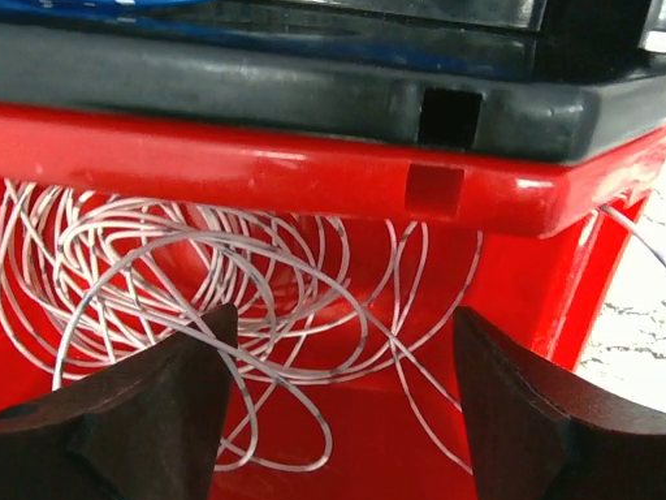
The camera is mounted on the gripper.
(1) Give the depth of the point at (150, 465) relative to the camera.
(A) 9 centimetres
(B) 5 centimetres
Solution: (A)
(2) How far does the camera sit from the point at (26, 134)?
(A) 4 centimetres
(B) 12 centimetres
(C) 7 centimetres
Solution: (C)
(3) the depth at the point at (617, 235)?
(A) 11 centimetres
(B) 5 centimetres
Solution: (A)
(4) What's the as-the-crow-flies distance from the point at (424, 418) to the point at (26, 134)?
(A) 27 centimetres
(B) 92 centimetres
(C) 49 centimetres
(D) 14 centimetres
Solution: (D)
